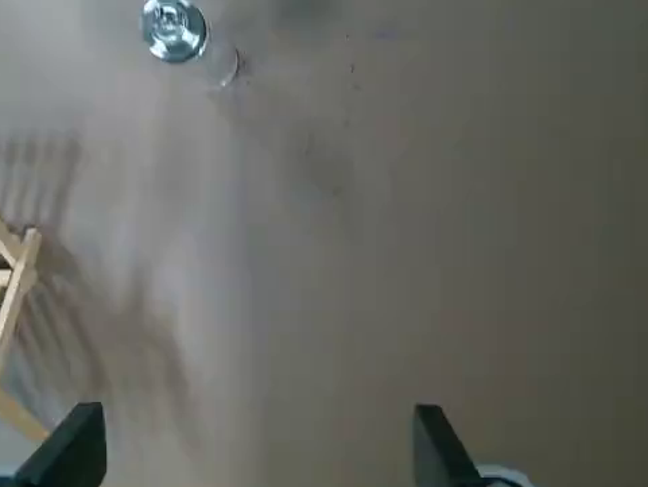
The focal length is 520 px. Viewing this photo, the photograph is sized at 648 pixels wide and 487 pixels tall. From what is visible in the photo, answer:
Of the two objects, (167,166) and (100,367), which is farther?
(100,367)

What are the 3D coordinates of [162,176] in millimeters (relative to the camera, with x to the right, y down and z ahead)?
(-188, -78, 593)

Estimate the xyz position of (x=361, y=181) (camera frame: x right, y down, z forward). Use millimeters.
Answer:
(42, -71, 595)

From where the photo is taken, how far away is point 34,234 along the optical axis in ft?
1.93

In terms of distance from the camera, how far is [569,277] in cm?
61.5

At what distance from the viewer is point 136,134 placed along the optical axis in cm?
58.5

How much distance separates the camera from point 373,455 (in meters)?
0.65

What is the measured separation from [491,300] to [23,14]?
627 millimetres

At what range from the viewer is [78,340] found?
0.62 meters

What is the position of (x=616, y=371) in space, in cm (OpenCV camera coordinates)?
(34.2, 15.0, 63.4)

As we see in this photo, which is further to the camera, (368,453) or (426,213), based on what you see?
(368,453)

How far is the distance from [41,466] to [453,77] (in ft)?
1.84

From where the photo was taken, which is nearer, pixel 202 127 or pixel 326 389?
pixel 202 127

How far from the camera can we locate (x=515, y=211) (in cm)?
60.2

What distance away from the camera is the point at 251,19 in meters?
0.56

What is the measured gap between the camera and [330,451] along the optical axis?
65.0 centimetres

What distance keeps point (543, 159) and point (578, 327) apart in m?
0.20

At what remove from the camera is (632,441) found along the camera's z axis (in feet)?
2.13

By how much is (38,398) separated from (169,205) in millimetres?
299

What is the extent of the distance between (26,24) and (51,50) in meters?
0.04

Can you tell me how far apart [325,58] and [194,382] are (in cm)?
41.2
